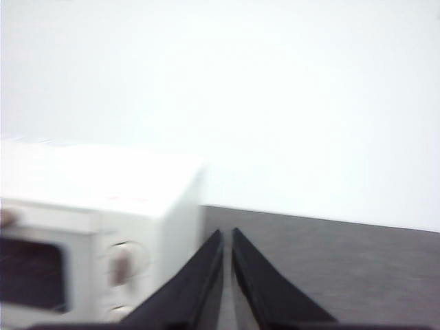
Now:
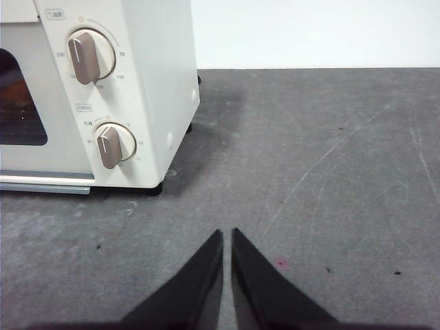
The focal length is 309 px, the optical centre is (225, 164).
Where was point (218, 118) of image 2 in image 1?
hidden
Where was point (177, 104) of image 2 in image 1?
hidden
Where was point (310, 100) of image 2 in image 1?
[295, 254]
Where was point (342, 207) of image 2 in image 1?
out of view
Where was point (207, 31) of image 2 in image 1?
[211, 176]
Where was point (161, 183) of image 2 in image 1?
out of view
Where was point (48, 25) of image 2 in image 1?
[103, 237]
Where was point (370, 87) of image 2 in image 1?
[347, 245]
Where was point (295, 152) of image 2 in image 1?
hidden
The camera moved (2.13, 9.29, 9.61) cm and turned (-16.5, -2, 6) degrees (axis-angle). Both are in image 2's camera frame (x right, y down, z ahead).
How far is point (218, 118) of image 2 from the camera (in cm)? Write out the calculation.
Same point in image 1: hidden, so can't triangulate
Depth ≈ 49.2 cm
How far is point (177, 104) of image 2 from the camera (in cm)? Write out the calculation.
Same point in image 1: hidden, so can't triangulate
Depth ≈ 34.4 cm
